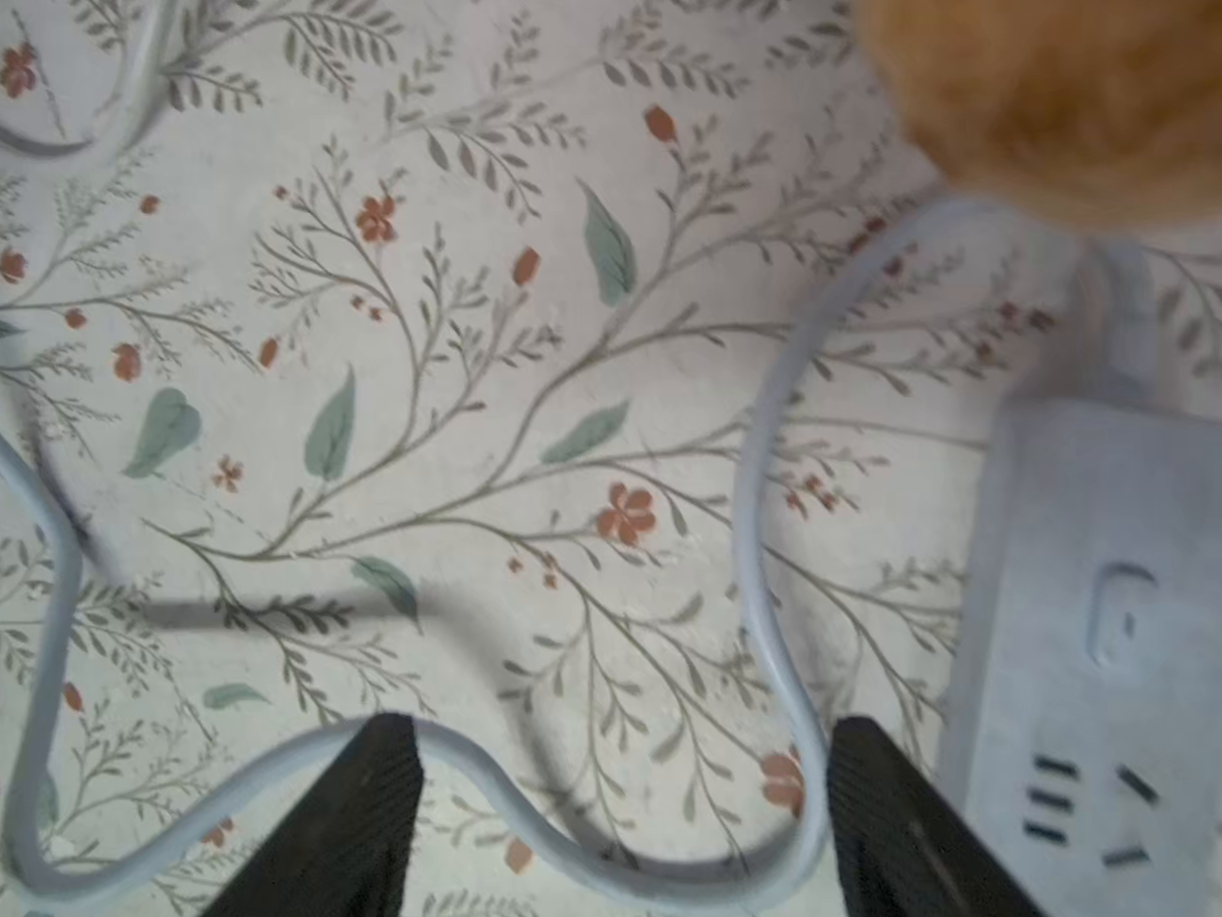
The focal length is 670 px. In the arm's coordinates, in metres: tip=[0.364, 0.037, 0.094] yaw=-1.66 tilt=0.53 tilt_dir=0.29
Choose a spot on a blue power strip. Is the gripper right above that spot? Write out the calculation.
Blue power strip: at (1121, 617)
Spot straight below the gripper: (692, 592)
Gap right in the image ≈ 0.089 m
Gap up in the image ≈ 0.008 m (as if seen from straight overhead; perspective puts the point's pixel below the landing spot)
Image right, in the arm's axes = (cos(yaw), sin(yaw)) = (cos(-1.66), sin(-1.66)) = (-0.089, -0.996)
Image up, in the arm's axes = (-sin(yaw), cos(yaw)) = (0.996, -0.089)
Move = gap right * image right + gap up * image up = 0.089 * (-0.089, -0.996) + 0.008 * (0.996, -0.089) = (0.000, -0.089) m
New position = tip + move = (0.364, 0.037) + (0.000, -0.089) = (0.364, -0.052) m
Length of the move = sqrt(0.000^2 + (-0.089)^2) = 0.089 m
Lined up (within 0.02 m)? 0.089 >= 0.02, so no
